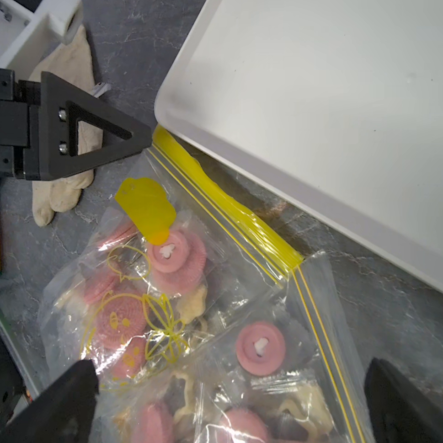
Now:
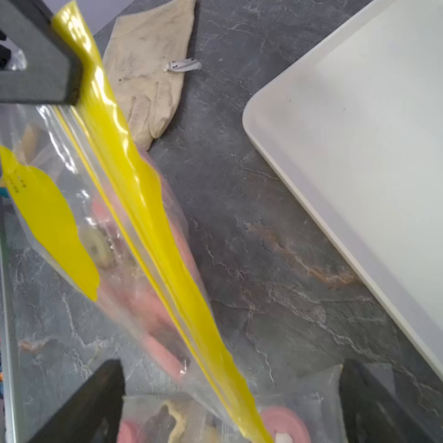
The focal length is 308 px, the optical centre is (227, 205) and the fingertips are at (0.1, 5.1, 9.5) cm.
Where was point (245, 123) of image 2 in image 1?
[160, 119]
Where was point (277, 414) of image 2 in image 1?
[251, 329]
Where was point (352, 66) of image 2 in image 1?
[229, 29]
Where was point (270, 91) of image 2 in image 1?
[171, 82]
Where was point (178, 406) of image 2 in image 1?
[183, 369]
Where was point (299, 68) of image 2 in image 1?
[187, 52]
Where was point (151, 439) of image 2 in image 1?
[172, 404]
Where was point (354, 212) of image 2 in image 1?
[270, 152]
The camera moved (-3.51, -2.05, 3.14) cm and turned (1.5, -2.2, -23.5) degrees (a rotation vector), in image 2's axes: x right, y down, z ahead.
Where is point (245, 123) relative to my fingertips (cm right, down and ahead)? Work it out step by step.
In image 1: (160, 119)
Lens distortion: small, but non-square pixels can throw off triangulation
Depth by eye ≈ 26.2 cm
Right of the camera ≈ 1.5 cm
Down from the camera ≈ -6.5 cm
From the fingertips = (right, down, depth) − fingertips = (1.5, -6.5, 26.2) − (0.1, 5.1, 9.5) = (1.4, -11.6, 16.7) cm
Is that point where the fingertips would close? no
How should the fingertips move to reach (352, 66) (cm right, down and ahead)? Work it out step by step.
In image 1: (229, 29)
Lens distortion: small, but non-square pixels can throw off triangulation
Depth by eye ≈ 26.9 cm
Right of the camera ≈ 10.9 cm
Down from the camera ≈ -11.3 cm
From the fingertips = (right, down, depth) − fingertips = (10.9, -11.3, 26.9) − (0.1, 5.1, 9.5) = (10.8, -16.4, 17.4) cm
Is that point where the fingertips would close? no
